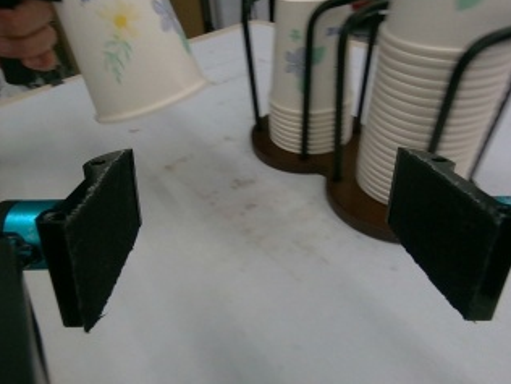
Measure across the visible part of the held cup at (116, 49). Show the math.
Real span ≈ 5.7 cm
Edges: (78, 64), (179, 26)
Span in pixels = sqrt((179 - 78)^2 + (64 - 26)^2) = 108 px
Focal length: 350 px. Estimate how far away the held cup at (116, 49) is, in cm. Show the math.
Distance = focal length * real span / span in pixels = 350 * 5.7 / 108 = 18.5 cm
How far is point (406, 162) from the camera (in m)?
0.102
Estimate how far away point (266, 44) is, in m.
0.582
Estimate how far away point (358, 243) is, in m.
0.235
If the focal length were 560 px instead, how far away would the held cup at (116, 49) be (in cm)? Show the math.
Distance = focal length * real span / span in pixels = 560 * 5.7 / 108 = 29.6 cm
